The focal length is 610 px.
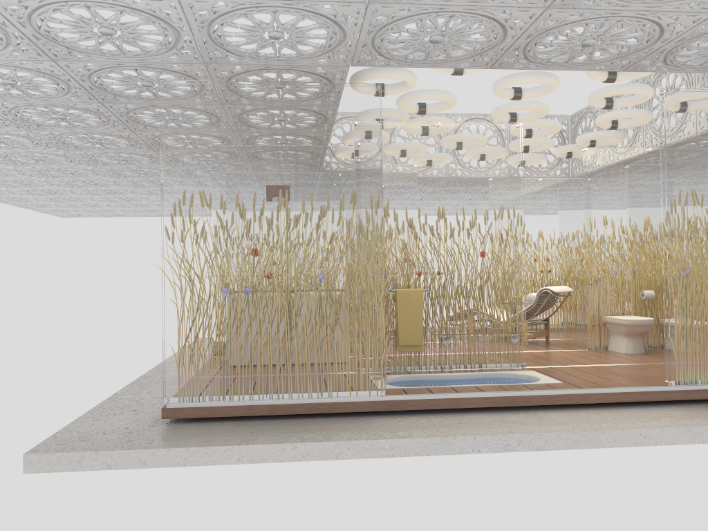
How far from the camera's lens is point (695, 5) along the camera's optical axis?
4.13 m

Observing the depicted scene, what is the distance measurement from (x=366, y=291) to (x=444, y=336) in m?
1.44

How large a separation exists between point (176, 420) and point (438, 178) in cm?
349

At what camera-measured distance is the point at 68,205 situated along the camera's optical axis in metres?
14.9

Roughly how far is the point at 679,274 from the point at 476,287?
1.90 m

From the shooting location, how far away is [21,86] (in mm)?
5642

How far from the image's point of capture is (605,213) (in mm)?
7913

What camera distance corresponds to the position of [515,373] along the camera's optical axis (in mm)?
6172

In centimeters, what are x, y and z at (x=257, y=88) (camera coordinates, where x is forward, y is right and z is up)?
(501, -79, 144)

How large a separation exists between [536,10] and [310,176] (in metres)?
2.08

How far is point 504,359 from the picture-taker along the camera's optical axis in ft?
21.2

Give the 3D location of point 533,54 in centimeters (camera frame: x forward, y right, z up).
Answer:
(502, 147, 173)

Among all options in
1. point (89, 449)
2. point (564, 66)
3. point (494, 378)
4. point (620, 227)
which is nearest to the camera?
point (89, 449)

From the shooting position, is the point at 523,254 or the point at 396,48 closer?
the point at 396,48

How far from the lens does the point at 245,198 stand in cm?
499

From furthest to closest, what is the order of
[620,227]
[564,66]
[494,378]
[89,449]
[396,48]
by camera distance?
[620,227], [494,378], [564,66], [396,48], [89,449]

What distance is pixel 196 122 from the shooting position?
4.96 metres

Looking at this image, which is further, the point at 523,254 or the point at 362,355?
the point at 523,254

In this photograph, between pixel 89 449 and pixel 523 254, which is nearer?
pixel 89 449

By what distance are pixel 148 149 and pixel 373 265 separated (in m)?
4.89

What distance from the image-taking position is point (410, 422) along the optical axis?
4.87m

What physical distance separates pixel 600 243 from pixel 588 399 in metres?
3.21

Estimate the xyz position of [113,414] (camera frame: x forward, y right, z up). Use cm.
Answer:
(532, -208, -129)
